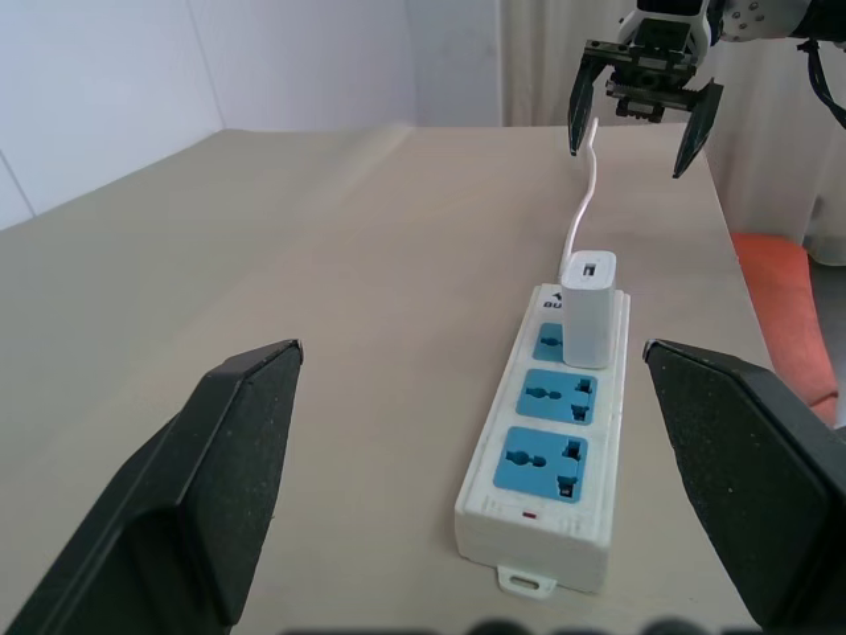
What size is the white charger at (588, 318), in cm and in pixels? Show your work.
Physical span: about 5.8 cm
Endpoints: (588, 252), (588, 368)
Span in pixels = 368 - 252 = 116 px
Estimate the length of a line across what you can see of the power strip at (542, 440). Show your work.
Physical span: about 5.7 cm
Endpoints: (481, 435), (617, 448)
Span in pixels = sqrt((617 - 481)^2 + (448 - 435)^2) = 137 px
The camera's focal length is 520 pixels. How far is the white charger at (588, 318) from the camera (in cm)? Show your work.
Depth = focal length * physical span / span in pixels = 520 * 5.8 / 116 = 26.0 cm
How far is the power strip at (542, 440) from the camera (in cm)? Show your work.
Depth = focal length * physical span / span in pixels = 520 * 5.7 / 137 = 21.6 cm
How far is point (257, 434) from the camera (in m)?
0.078
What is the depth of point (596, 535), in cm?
18.5
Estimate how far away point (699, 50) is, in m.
0.359
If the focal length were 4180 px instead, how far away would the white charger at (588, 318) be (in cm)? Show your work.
Depth = focal length * physical span / span in pixels = 4180 * 5.8 / 116 = 209.0 cm
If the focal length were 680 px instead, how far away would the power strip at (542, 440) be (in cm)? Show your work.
Depth = focal length * physical span / span in pixels = 680 * 5.7 / 137 = 28.3 cm
